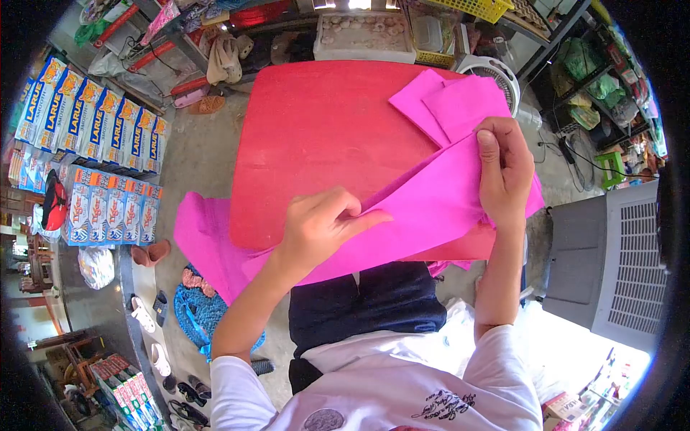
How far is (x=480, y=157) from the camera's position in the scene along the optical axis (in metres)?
0.190

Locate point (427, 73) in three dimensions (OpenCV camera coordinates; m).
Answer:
(0.191, -0.303, 0.370)

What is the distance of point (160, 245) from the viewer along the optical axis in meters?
0.888

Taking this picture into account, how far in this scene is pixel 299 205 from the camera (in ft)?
0.716

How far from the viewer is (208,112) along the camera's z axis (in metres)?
0.938

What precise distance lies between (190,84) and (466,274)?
5.820 feet

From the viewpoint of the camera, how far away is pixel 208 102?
3.087 feet

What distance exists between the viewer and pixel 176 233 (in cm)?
65.5

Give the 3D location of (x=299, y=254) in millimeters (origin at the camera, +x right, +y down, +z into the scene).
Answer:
(-43, 43, 246)

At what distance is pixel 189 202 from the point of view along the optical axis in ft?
2.342

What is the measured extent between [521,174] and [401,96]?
31.2 centimetres

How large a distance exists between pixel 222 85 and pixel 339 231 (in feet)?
3.915

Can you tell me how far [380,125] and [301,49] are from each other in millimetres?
696

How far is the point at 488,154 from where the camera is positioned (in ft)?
0.572

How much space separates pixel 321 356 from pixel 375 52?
3.387ft

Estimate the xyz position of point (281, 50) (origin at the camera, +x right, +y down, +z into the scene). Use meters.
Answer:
(-0.251, -0.745, 0.764)

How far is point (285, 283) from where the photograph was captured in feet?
0.889
